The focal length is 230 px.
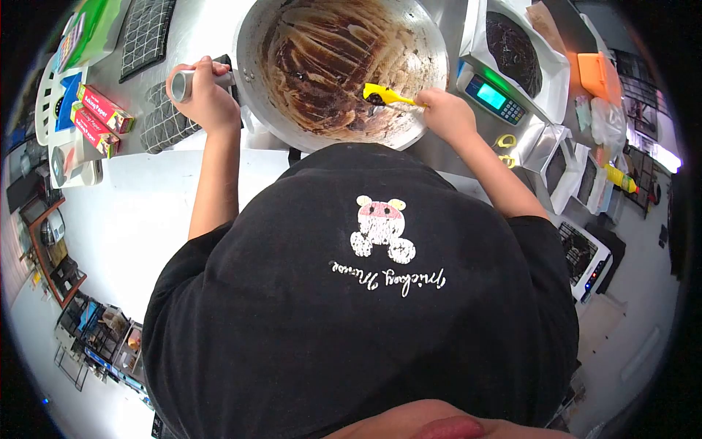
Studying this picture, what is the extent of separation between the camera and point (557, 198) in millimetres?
503

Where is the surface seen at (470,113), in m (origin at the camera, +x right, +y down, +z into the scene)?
(0.206, -0.179, 0.290)

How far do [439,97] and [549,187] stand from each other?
2.022 feet

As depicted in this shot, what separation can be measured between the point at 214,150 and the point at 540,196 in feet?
2.813

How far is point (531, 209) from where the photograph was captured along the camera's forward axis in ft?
0.785

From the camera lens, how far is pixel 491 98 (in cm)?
37.8

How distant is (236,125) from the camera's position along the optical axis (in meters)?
0.237

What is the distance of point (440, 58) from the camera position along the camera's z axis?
12.24 inches

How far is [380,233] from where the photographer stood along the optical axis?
0.494 ft

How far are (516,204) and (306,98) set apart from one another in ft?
1.237

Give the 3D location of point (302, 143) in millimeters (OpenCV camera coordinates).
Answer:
(-59, -116, 306)

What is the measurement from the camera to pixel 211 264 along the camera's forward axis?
147mm

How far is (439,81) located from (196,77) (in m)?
0.397

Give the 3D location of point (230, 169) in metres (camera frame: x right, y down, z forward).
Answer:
(-0.148, -0.071, 0.261)

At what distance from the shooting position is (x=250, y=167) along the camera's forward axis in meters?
1.220

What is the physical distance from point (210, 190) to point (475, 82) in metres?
0.546

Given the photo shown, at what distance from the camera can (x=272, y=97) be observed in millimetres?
299
